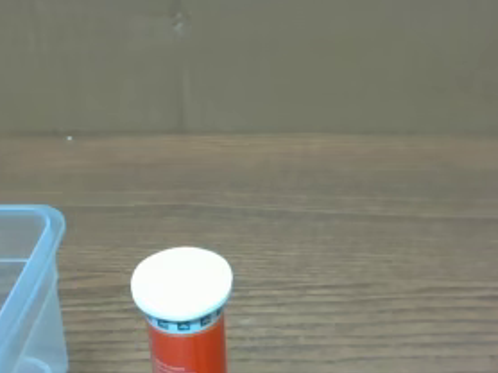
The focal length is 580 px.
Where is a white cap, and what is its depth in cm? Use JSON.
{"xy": [181, 278], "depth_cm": 19.8}
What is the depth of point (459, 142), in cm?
59.1
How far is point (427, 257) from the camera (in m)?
0.424
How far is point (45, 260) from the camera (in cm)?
27.3
